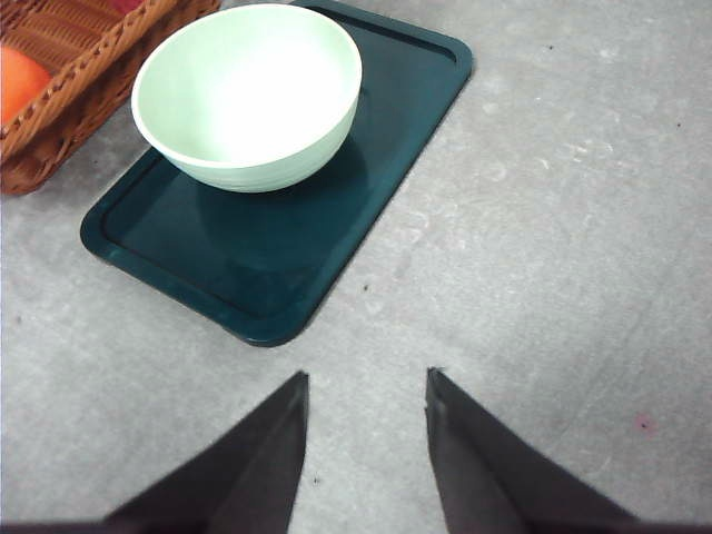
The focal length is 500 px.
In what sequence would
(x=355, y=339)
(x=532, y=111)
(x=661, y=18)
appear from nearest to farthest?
(x=355, y=339)
(x=532, y=111)
(x=661, y=18)

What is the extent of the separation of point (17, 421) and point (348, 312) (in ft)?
0.610

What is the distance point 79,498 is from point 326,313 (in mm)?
153

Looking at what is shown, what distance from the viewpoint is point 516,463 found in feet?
0.264

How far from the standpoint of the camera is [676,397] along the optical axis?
0.255 m

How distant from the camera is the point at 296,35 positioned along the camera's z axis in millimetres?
329

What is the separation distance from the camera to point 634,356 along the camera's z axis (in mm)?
266

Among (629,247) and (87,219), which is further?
(87,219)

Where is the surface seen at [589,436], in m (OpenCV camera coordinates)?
(0.110, 0.084, 0.249)

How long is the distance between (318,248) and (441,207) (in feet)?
0.268

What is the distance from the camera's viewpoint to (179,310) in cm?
29.4

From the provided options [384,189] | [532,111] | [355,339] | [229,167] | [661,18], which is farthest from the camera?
[661,18]

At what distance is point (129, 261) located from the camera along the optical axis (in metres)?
0.303

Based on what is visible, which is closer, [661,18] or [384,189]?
[384,189]

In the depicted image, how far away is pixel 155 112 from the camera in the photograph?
295mm

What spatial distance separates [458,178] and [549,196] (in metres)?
0.057

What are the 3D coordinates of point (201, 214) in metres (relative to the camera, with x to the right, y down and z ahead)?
(-0.105, -0.033, 0.322)

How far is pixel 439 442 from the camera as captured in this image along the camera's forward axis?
0.341 feet

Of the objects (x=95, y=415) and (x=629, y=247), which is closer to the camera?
(x=95, y=415)

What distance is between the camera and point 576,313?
279 millimetres

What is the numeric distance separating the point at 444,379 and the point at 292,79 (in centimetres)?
28.1

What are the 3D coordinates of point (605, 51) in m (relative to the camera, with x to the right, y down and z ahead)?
(0.177, -0.158, 0.372)

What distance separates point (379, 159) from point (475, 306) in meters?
0.118
